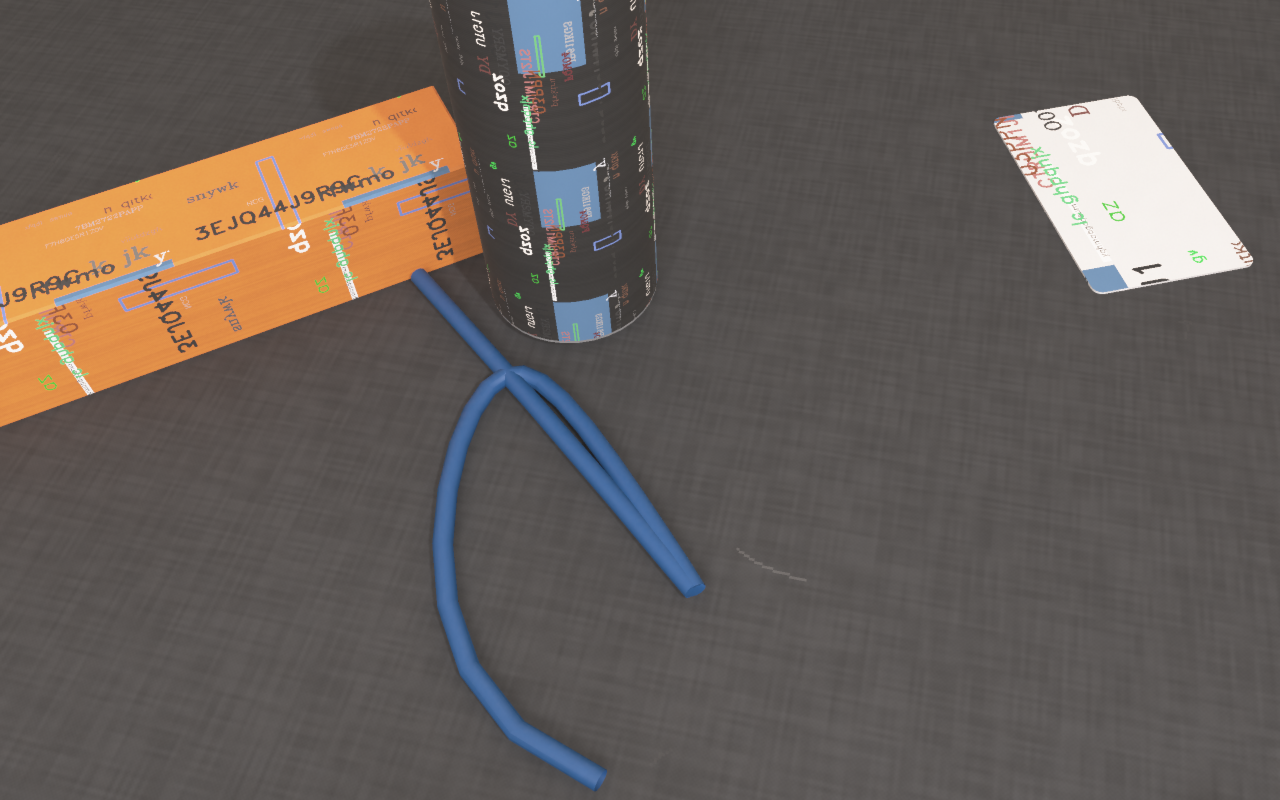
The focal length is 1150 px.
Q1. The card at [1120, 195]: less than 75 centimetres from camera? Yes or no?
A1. yes

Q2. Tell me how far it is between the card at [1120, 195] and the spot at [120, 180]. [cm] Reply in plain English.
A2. The distance separating the card at [1120, 195] and the spot at [120, 180] is roughly 34.7 centimetres.

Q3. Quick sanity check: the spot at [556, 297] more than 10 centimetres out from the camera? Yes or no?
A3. yes

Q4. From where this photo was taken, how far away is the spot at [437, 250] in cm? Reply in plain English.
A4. The distance between the lens and the spot at [437, 250] is 37.2 centimetres.

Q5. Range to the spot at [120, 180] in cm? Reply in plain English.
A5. The estimated depth of the spot at [120, 180] from the camera is 41.2 centimetres.

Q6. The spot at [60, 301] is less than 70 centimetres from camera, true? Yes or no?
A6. yes

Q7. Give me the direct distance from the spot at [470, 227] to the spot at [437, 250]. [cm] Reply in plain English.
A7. The spot at [470, 227] and the spot at [437, 250] sit about 1.3 centimetres from each other.

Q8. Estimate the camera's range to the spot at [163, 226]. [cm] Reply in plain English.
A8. In camera coordinates, the spot at [163, 226] has a depth of 34.1 centimetres.

